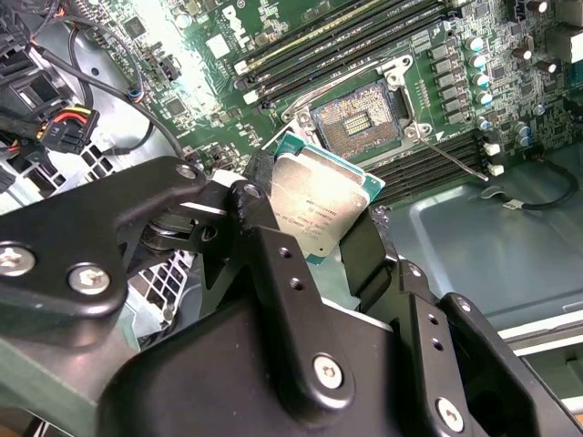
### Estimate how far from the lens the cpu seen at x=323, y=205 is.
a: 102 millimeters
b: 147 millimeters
b: 147 millimeters

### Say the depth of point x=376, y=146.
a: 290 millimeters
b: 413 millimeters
a: 290 millimeters

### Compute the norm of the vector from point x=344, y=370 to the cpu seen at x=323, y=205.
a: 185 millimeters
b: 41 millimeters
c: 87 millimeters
c: 87 millimeters

